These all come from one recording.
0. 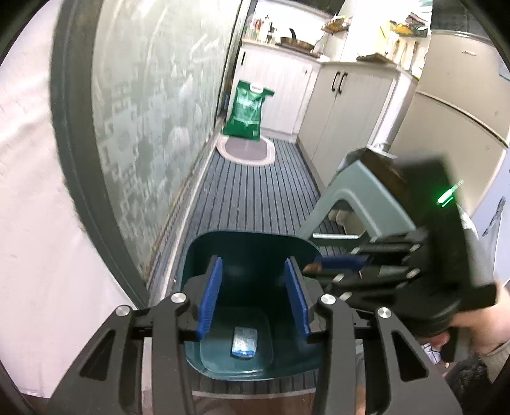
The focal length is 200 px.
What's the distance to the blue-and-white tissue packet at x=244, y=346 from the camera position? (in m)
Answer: 0.393
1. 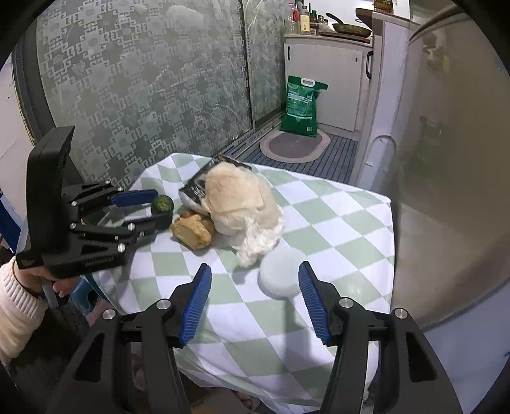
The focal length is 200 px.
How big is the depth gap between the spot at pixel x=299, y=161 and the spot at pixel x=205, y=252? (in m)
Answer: 0.873
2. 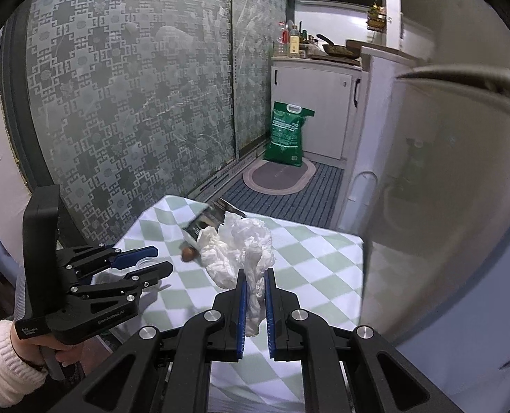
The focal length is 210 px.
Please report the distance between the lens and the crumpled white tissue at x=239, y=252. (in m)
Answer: 0.130
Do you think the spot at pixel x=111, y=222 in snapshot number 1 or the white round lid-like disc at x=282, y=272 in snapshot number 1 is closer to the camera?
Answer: white round lid-like disc at x=282, y=272 in snapshot number 1
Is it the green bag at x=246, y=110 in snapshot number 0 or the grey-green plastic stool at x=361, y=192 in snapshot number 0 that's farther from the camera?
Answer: green bag
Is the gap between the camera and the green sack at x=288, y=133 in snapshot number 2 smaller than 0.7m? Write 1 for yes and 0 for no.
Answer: 0
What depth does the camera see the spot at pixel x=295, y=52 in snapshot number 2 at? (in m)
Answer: 1.141
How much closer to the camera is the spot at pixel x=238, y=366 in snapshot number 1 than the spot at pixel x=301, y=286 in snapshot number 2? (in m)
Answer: 0.109
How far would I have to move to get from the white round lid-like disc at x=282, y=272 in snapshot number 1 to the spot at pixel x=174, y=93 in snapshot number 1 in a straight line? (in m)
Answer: 0.705
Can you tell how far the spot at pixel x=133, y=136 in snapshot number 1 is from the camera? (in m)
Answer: 0.497
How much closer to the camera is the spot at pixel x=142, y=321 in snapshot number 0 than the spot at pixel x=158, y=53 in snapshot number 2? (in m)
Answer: 0.456
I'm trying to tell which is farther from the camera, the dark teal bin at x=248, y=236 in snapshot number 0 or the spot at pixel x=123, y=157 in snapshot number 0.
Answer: dark teal bin at x=248, y=236 in snapshot number 0
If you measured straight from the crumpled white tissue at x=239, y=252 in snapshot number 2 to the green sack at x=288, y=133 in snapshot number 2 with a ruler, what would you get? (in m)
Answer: 1.333
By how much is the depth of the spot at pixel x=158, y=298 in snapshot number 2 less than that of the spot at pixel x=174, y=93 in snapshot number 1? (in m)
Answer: 0.367
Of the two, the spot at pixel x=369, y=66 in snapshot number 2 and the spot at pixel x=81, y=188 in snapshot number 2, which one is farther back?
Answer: spot at pixel x=81, y=188 in snapshot number 2
